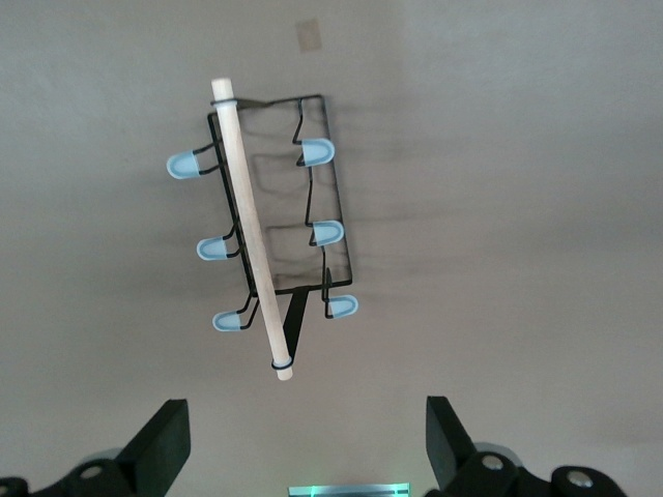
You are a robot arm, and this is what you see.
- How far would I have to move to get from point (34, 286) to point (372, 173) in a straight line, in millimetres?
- Approximately 465 millimetres.
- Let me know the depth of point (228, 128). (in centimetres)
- Approximately 29 centimetres.
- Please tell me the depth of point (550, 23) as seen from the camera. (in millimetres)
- Approximately 413 millimetres.
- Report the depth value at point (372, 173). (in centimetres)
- Approximately 47 centimetres.
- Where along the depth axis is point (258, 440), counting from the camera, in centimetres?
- Approximately 61 centimetres.
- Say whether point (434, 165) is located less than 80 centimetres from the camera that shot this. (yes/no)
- Yes.
